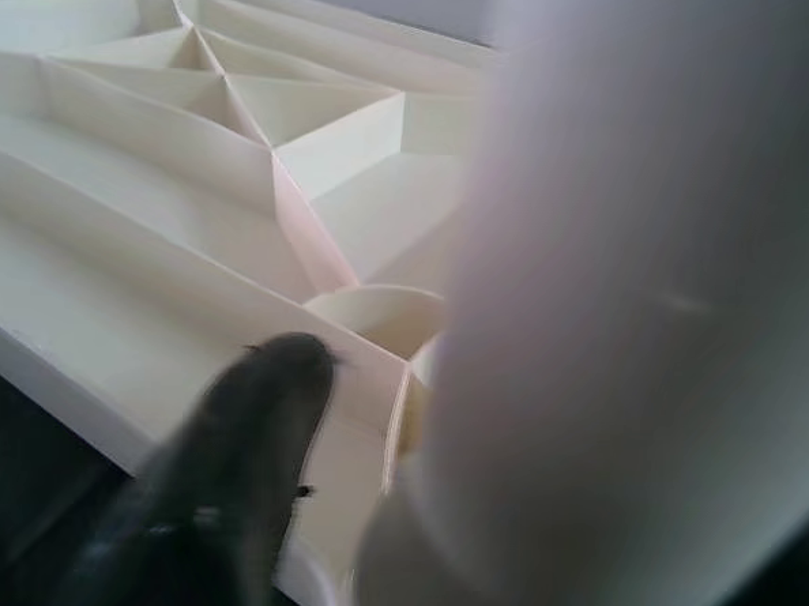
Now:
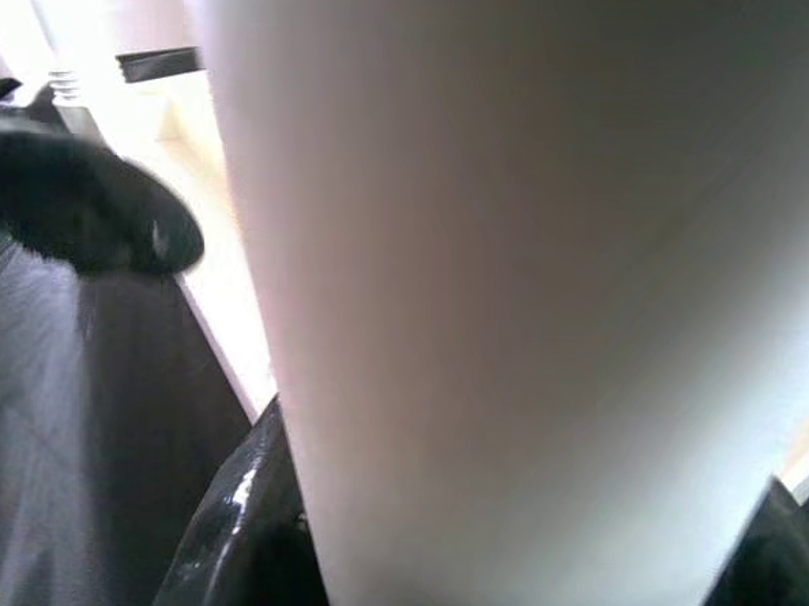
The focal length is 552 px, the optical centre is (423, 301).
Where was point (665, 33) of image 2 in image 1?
out of view
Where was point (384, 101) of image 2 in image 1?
out of view
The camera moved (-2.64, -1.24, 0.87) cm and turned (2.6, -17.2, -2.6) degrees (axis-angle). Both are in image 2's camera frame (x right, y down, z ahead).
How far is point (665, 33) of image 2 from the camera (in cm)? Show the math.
Same point in image 1: out of view, so can't triangulate
Depth by eye ≈ 3.5 cm
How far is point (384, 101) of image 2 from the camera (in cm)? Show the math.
Same point in image 1: out of view, so can't triangulate
Depth by eye ≈ 4.1 cm
